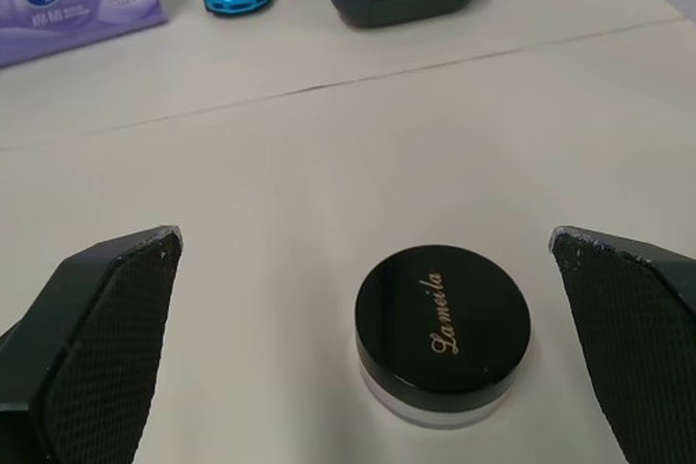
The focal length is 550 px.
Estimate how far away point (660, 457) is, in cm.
6.9
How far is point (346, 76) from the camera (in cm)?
29.5
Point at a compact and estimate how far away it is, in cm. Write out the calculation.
Pixel: (443, 320)
Endpoints: (443, 245), (443, 427)
Size in the image = 427 - 245 = 182 px
True size ~ 5.5 cm
Distance from the camera = focal length * true size / size in the image = 550 * 5.5 / 182 = 16.6 cm
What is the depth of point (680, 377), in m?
0.066
